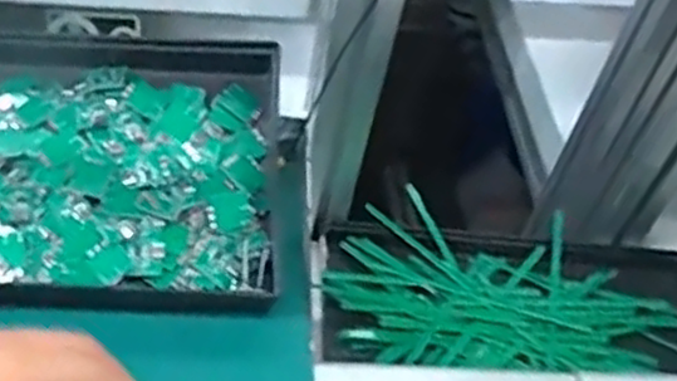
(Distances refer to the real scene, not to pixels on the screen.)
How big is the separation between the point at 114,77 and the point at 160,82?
29 mm

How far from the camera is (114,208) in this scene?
1.554 feet

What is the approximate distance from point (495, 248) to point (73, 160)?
351mm

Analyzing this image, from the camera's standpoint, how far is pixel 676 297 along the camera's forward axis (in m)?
0.704

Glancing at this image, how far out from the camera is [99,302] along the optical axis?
0.459m

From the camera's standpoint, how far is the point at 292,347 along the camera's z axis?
1.566 ft

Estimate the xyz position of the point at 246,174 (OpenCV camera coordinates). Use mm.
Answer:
(-56, -10, 510)

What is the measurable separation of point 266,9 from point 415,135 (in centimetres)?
82.5

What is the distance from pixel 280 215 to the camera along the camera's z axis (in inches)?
19.74

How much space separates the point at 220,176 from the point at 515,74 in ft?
1.689

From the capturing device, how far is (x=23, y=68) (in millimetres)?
532

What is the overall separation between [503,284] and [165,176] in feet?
0.964

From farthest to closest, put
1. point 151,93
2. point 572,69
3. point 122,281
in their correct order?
point 572,69, point 151,93, point 122,281

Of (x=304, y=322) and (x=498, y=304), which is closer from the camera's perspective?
(x=304, y=322)

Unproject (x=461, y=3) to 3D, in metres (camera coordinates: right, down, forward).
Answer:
(0.174, -0.271, 1.273)

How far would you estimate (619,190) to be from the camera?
68.3 cm

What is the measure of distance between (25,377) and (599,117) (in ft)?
1.920

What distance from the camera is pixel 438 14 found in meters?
1.263

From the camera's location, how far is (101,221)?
1.529ft

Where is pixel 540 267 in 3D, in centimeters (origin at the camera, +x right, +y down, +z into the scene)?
(15.3, 5.9, 68.2)

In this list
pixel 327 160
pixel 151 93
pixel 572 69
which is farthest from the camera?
pixel 572 69

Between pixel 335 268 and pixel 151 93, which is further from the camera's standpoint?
pixel 335 268

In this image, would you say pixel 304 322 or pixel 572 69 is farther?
pixel 572 69
